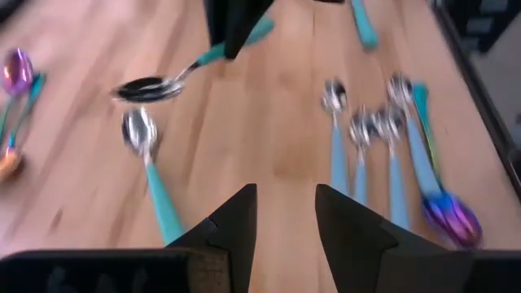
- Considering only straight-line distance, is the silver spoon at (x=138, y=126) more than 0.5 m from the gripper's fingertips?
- No
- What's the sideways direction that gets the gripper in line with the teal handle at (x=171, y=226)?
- Left
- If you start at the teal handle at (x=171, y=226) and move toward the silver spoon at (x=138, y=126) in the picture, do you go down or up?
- Up
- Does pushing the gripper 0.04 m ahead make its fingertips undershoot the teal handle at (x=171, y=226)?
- Yes
